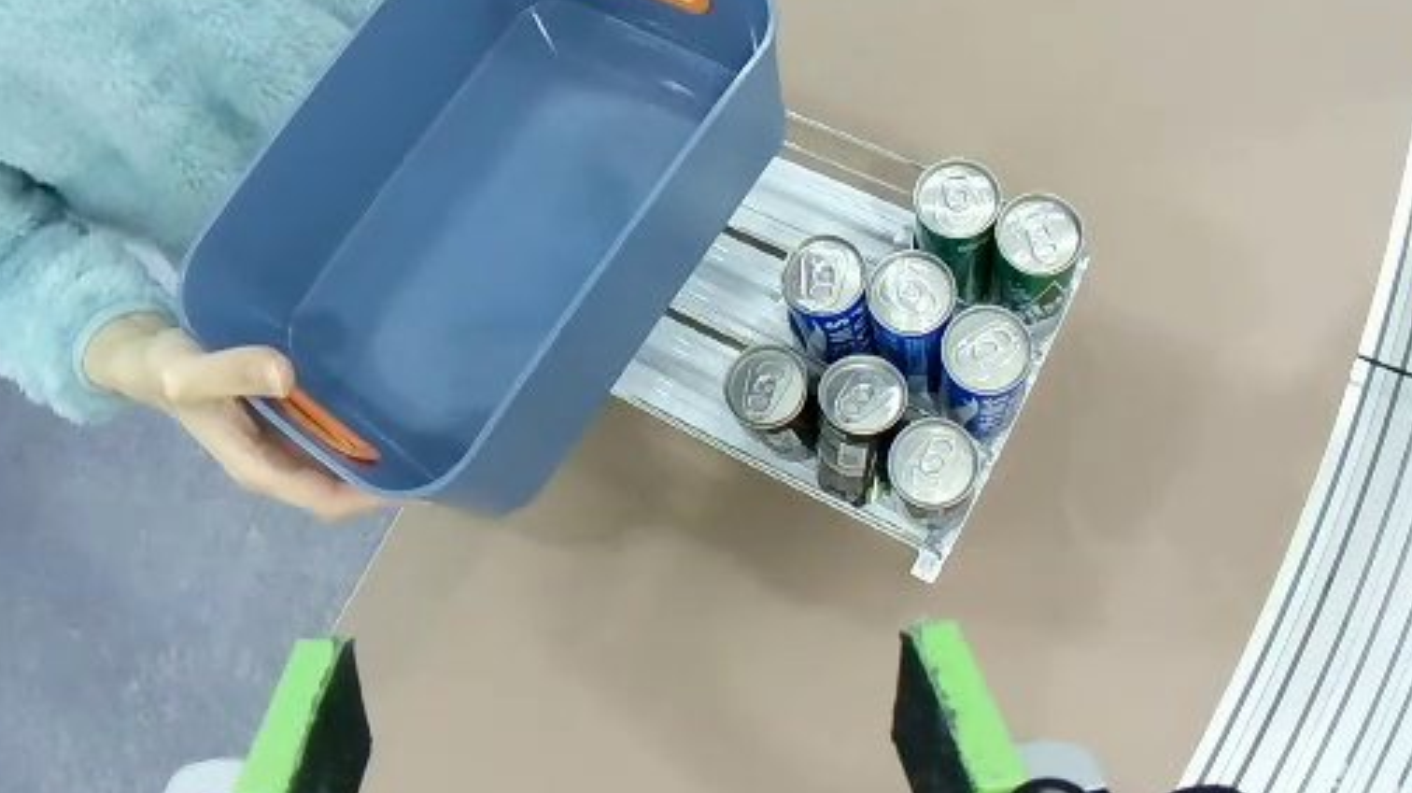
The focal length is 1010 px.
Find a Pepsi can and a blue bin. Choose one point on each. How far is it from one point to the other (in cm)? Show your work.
Pepsi can: at (825, 273), depth ≈ 58.4 cm
Blue bin: at (463, 236), depth ≈ 58.3 cm
Difference across the image ≈ 21.3 cm
Depth difference = 58.4 - 58.3 = 0.1 cm
Total distance = √(difference across the image² + depth difference²) = √(21.3² + 0.1²) = 21.3 cm
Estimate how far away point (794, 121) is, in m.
0.772
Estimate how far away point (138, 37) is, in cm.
53.6
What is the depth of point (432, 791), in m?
0.696
